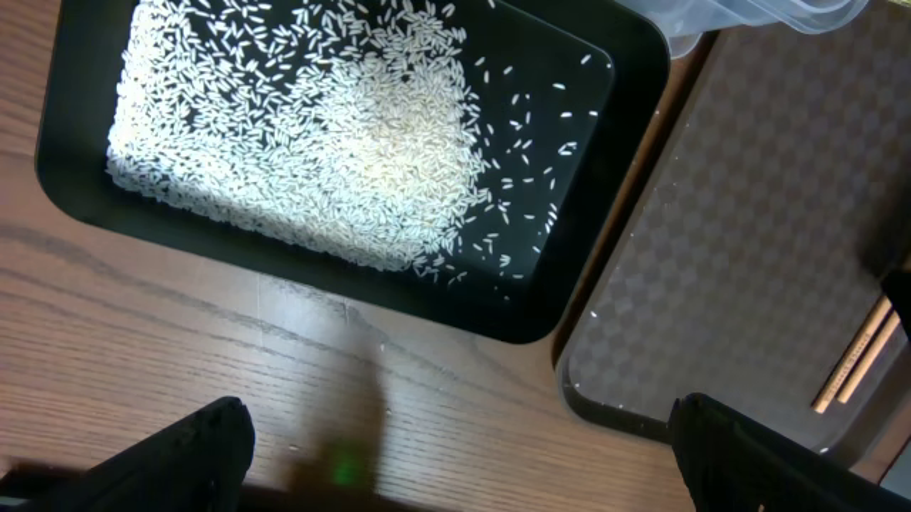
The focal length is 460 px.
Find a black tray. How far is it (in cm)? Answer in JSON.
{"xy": [548, 307], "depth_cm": 28.9}
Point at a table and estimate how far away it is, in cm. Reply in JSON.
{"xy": [214, 342], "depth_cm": 28.4}
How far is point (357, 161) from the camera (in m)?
0.263
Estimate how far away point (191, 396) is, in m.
0.292
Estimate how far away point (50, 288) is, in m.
0.260
